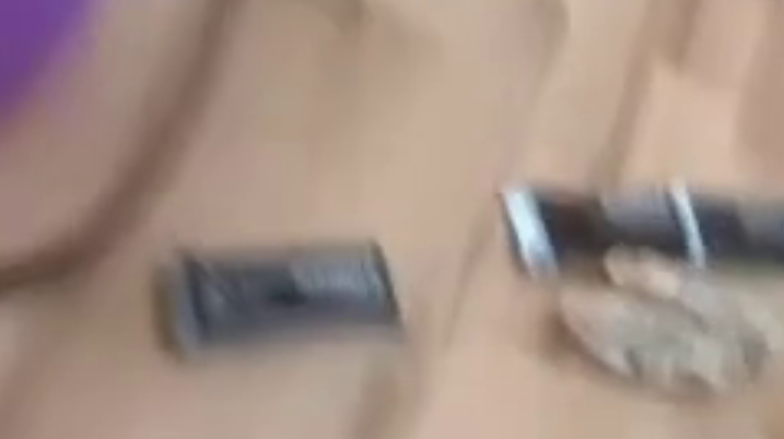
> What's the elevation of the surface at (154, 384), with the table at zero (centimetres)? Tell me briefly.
It's 0.0 centimeters up.
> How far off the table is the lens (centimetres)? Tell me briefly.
The camera is at 33.9 centimeters.
